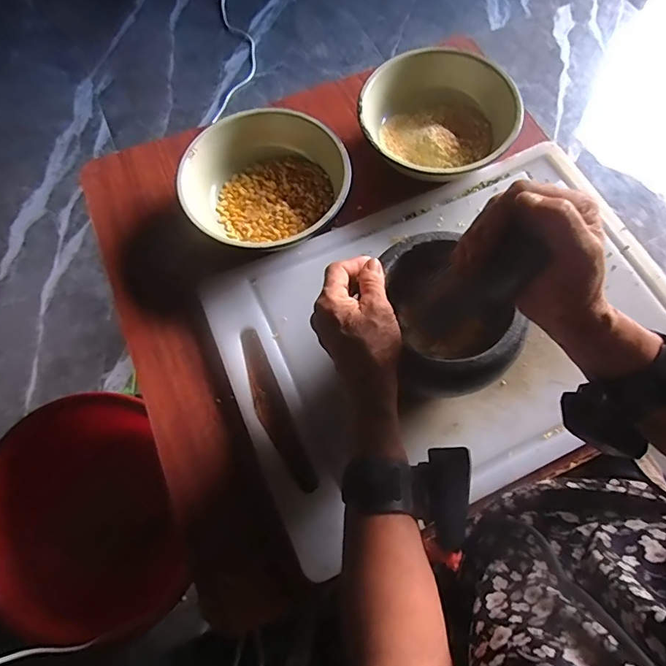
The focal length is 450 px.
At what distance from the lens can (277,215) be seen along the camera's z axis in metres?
0.541

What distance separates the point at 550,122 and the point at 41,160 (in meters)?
1.346

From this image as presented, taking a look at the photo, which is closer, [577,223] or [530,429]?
[577,223]

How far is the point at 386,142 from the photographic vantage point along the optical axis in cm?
58.5

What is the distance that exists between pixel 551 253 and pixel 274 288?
31.0 centimetres

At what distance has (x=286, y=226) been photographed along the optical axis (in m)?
0.532

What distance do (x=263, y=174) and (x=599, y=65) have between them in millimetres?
1383

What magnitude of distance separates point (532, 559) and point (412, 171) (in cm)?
40.2

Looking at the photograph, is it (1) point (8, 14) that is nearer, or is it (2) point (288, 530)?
(2) point (288, 530)

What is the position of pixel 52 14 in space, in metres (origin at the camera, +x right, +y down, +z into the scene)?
(-0.832, -0.947, 1.391)

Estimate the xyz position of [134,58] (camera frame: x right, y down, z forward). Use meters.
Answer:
(-0.565, -0.784, 1.329)

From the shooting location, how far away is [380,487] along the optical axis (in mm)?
310

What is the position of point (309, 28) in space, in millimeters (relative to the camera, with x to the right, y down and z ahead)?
(-69, -912, 1365)

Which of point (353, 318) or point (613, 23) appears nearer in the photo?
point (353, 318)

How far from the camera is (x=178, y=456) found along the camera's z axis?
1.480 feet

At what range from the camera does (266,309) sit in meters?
0.503

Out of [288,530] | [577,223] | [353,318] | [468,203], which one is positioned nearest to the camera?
[577,223]

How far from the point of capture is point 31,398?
905 millimetres

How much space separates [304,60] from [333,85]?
32.04 inches

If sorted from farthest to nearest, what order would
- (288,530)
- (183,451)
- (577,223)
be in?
1. (183,451)
2. (288,530)
3. (577,223)

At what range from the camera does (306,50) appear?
4.391 ft

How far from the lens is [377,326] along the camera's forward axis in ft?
1.138

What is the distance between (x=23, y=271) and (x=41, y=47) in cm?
74.1
